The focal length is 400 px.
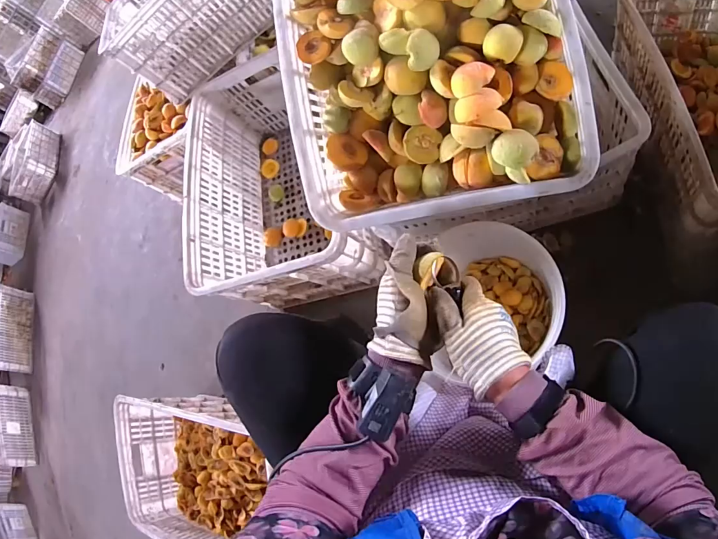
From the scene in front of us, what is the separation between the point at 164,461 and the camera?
0.887 meters

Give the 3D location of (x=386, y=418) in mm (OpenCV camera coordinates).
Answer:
(23, 137, 348)

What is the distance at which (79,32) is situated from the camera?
8.803ft

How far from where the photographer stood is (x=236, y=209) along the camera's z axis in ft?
3.127

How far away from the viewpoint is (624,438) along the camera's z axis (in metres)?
0.285

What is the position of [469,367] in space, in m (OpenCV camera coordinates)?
(0.105, 0.096, 0.366)

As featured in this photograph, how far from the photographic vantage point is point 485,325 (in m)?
0.373

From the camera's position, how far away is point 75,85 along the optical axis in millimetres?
2533

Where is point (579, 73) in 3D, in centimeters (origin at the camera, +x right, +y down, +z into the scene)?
(24.3, -21.9, 35.4)

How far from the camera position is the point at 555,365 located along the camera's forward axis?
48.5cm

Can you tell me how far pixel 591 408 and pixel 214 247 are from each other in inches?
30.67

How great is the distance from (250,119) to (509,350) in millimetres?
918

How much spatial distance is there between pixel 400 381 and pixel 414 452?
0.149 m

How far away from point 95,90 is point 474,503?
2844 mm

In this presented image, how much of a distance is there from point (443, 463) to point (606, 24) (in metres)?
1.120

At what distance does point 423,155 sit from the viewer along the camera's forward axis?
466 millimetres

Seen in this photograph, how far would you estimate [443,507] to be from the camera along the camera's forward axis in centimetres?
34.3

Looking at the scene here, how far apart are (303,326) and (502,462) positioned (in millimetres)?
291
